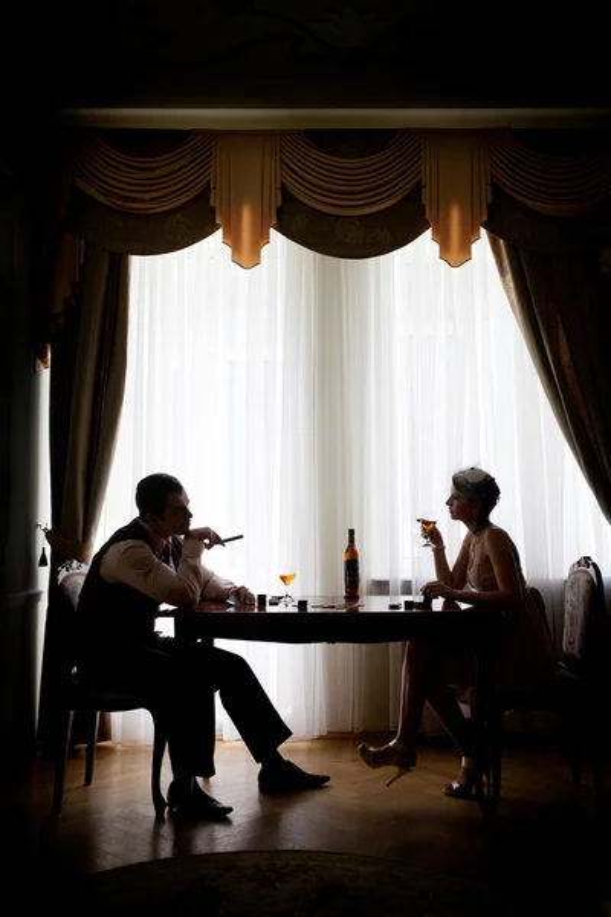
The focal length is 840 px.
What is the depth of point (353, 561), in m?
3.205
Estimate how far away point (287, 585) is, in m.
3.053
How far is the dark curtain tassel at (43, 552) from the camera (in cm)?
361.2
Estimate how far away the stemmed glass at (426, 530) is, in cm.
327.0
